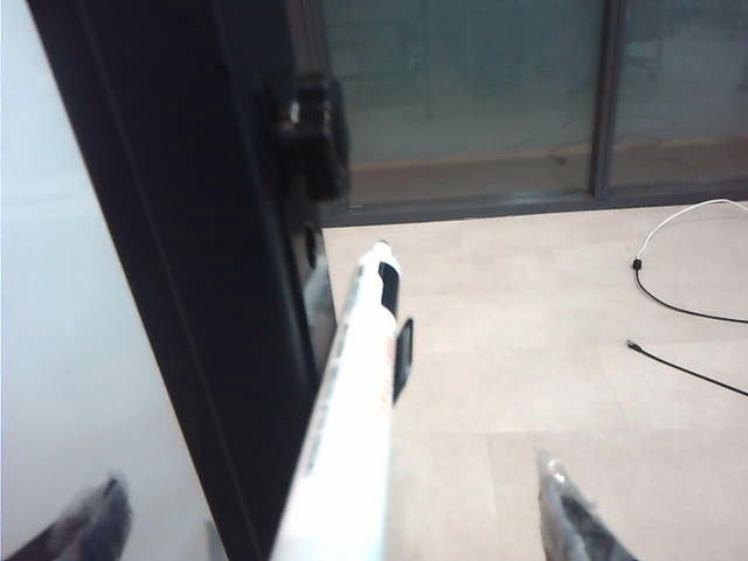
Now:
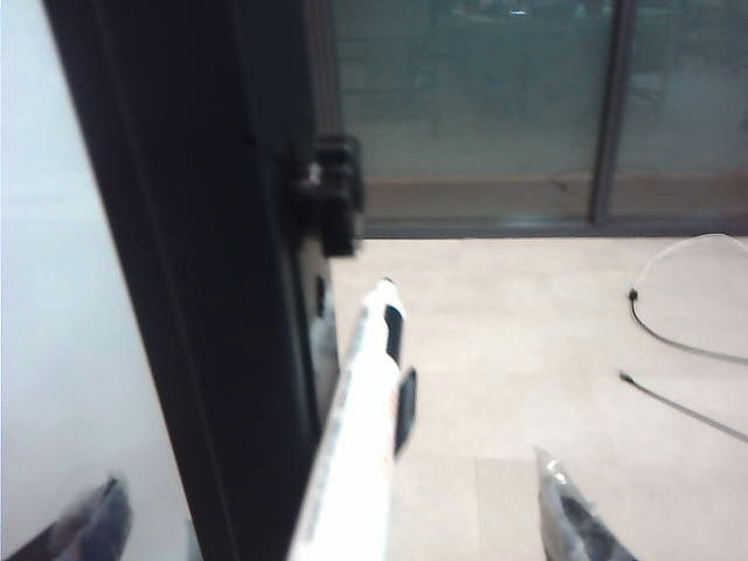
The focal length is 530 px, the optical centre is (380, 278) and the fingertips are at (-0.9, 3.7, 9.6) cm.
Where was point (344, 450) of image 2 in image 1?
[342, 390]
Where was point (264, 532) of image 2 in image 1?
[272, 482]
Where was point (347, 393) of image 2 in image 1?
[344, 343]
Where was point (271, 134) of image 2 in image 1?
[246, 71]
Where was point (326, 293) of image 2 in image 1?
[317, 246]
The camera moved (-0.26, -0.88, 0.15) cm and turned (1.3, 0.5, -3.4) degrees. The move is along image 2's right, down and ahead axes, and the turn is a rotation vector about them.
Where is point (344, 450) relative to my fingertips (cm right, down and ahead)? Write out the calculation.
In image 1: (342, 390)
Lens distortion: small
Without the rotation = (342, 390) rotated by (-1.3, -0.5, 3.4) degrees = (330, 400)
Shift in y = 400 - 450 = -50 px
Pixels from centre = 400 - 278 = 122 px
Depth = (focal length × move down - pixels from centre × move ahead) / shift = (530 × (-0.88) - 122 × 0.15) / (-50) = (-466.4 - 18.3) / (-50) = -484.7 / (-50) = 9.7 cm
Right of the camera = (x - centre x) × depth / focal length = (344 - 380) × 9.7 / 530 = -0.7 cm
Down from the camera = (y - centre y) × depth / focal length = (450 - 278) × 9.7 / 530 = 3.1 cm
Offset = (right, down, depth) - fingertips = (-0.7, 3.1, 9.7) - (-0.9, 3.7, 9.6) = (0.2, -0.6, 0.1) cm
If I closed now, would that point be between the fingertips? yes
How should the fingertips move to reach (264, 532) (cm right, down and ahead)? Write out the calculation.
In image 1: (272, 482)
Lens distortion: small
Without the rotation = (272, 482) rotated by (-1.3, -0.5, 3.4) degrees = (254, 489)
Shift in y = 489 - 532 = -43 px
Pixels from centre = 489 - 278 = 211 px
Depth = (focal length × move down - pixels from centre × move ahead) / shift = (530 × (-0.88) - 211 × 0.15) / (-43) = (-466.4 - 31.65) / (-43) = -498.05 / (-43) = 11.6 cm
Right of the camera = (x - centre x) × depth / focal length = (264 - 380) × 11.6 / 530 = -2.5 cm
Down from the camera = (y - centre y) × depth / focal length = (532 - 278) × 11.6 / 530 = 5.6 cm
Offset = (right, down, depth) - fingertips = (-2.5, 5.6, 11.6) - (-0.9, 3.7, 9.6) = (-1.6, 1.9, 2.0) cm
If I closed now, would that point be between the fingertips? no
